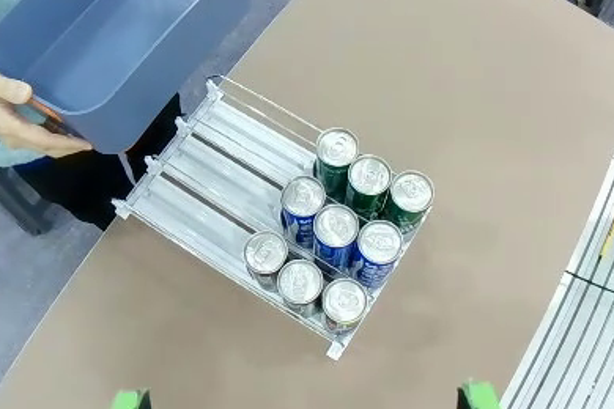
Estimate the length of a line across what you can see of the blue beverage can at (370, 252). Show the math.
Physical size ~ 4.8 cm
Edge pixels: (356, 247), (396, 261)
Size in the image = sqrt((396 - 356)**2 + (261 - 247)**2) = 42 px
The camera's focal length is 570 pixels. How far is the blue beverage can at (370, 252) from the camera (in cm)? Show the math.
Depth = focal length * physical size / size in the image = 570 * 4.8 / 42 = 65.1 cm
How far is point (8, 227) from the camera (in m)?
1.734
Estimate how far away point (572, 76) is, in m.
0.870
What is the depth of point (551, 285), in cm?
75.8
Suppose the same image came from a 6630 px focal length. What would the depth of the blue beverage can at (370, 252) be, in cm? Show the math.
Depth = focal length * physical size / size in the image = 6630 * 4.8 / 42 = 757.7 cm
